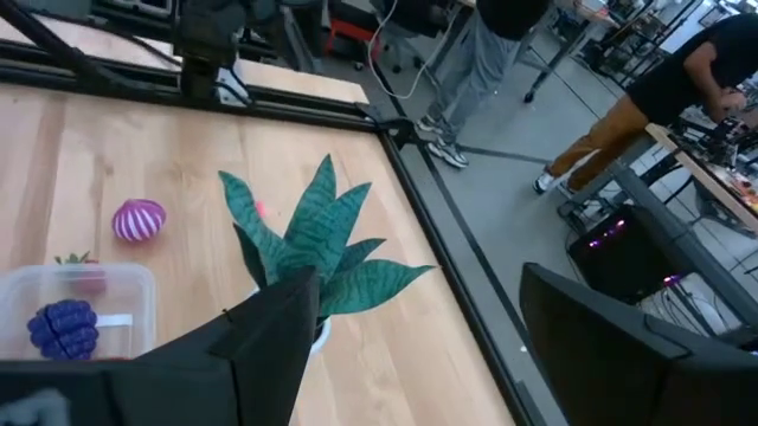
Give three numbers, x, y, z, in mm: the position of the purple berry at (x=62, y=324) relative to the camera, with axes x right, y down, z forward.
-288, 100, 340

